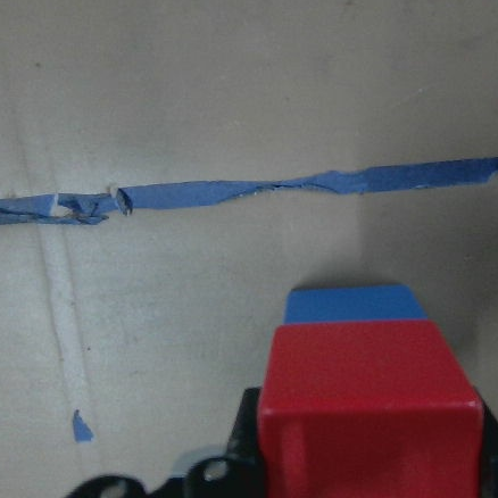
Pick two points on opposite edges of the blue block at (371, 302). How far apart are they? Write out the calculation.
Real size ≈ 4.9 cm
Endpoints: (286, 306), (418, 301)
Size in pixels = √((418 − 286)² + (306 − 301)²) = 132 px
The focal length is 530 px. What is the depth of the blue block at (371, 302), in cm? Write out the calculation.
Distance from the camera = focal length × real size / size in pixels = 530 × 4.9 / 132 = 19.7 cm
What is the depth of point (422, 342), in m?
0.14
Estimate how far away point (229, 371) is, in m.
0.22
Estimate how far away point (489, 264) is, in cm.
21.5
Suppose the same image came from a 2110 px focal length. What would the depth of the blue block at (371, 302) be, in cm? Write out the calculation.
Distance from the camera = focal length × real size / size in pixels = 2110 × 4.9 / 132 = 78.3 cm
